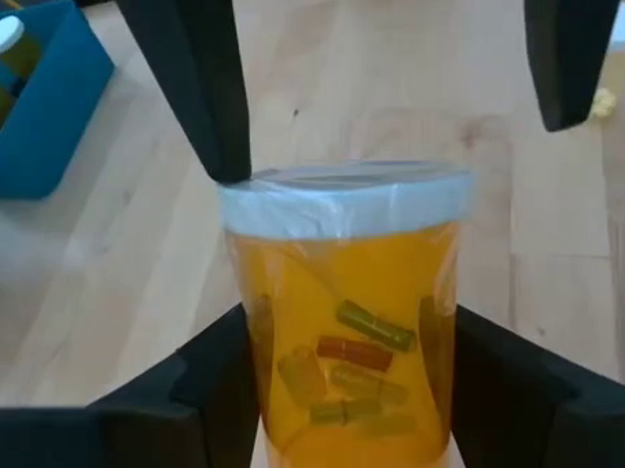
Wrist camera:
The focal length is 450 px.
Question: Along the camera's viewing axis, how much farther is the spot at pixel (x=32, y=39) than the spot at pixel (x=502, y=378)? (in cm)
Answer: 36.2 centimeters

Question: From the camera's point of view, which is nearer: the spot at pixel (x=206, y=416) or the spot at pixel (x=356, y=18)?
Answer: The spot at pixel (x=206, y=416)

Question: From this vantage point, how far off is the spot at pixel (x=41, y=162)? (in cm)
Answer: 37.9 centimeters

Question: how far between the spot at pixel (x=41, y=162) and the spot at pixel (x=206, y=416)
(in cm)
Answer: 39.6 centimeters

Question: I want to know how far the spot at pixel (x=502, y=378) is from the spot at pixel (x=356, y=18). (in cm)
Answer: 36.3 centimeters

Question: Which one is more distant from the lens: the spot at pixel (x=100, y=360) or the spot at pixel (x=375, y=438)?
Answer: The spot at pixel (x=100, y=360)

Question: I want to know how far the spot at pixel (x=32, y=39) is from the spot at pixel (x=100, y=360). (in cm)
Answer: 33.5 centimeters

